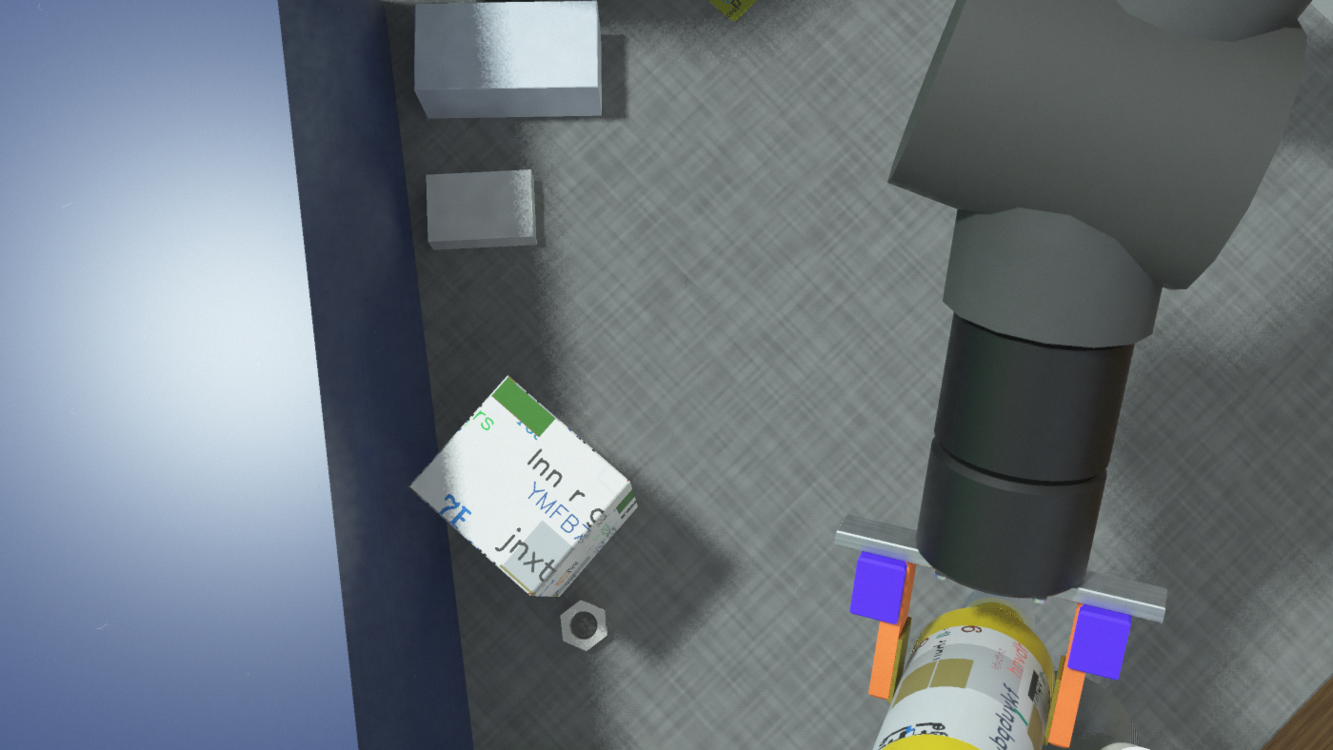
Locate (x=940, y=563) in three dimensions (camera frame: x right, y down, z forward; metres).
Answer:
(0.095, 0.066, 0.513)

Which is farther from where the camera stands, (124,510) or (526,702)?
(526,702)

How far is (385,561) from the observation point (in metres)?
0.669

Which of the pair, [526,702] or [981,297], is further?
[526,702]

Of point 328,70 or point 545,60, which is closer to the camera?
point 328,70

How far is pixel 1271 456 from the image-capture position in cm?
88.9

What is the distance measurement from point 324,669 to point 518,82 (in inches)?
16.50

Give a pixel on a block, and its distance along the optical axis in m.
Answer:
(507, 59), 0.871 m

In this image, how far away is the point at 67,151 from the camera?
0.596 metres

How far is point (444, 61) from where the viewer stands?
0.871 meters

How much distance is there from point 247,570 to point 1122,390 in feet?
1.086

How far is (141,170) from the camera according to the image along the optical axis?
59.5 cm

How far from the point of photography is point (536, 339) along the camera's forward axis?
0.900 metres

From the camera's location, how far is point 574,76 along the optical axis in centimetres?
87.0

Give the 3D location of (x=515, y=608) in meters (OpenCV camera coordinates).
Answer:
(-0.089, 0.139, 0.875)

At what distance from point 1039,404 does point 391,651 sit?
0.320m

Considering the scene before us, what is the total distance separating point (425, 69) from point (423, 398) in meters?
0.194

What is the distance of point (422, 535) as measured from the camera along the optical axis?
0.784 meters

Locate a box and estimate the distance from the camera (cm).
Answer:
(527, 491), 69.6 cm
